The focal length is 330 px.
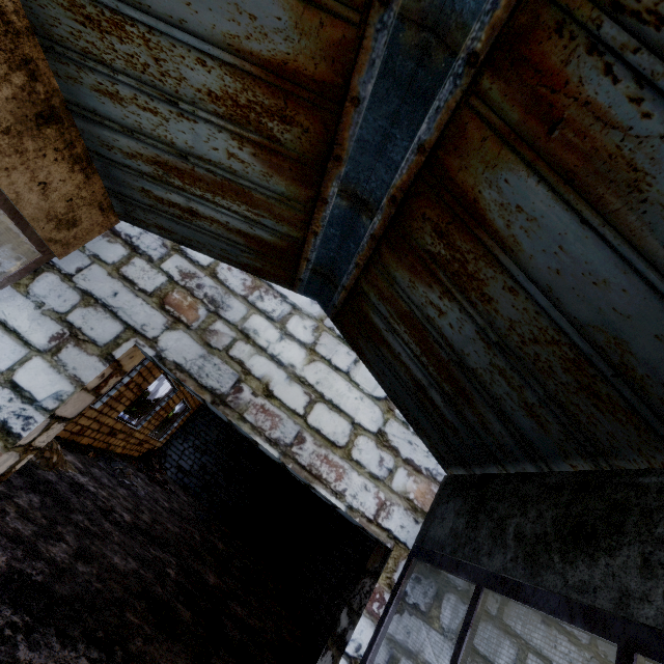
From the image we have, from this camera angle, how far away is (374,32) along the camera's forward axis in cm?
126

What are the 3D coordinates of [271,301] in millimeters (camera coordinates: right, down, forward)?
(-531, -268, 2904)

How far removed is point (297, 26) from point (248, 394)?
2146 mm

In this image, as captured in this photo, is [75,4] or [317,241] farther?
[317,241]

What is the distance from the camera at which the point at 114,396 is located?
10070mm

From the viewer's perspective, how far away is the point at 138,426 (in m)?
13.7

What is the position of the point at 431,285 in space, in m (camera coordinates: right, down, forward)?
(0.54, -0.25, 1.82)

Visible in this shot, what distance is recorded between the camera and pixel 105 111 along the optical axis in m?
1.94

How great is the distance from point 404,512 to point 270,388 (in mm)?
1368

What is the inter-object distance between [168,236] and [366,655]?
3.33 meters

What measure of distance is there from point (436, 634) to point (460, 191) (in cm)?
275

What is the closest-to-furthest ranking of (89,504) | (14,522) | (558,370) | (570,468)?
(558,370)
(570,468)
(14,522)
(89,504)

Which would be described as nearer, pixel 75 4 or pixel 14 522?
pixel 75 4

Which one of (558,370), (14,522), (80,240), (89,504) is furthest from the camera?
(89,504)

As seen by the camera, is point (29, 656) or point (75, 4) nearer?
point (75, 4)

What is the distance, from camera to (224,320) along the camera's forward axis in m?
2.73

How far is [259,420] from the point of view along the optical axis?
2.48 meters

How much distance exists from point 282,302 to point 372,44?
194 centimetres

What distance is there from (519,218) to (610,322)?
50cm

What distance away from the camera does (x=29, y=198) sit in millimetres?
2119

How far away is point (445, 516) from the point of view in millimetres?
2293

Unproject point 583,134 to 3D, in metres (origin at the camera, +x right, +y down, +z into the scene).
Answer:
(0.77, -0.61, 1.02)

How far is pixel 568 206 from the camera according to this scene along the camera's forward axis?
3.74 feet
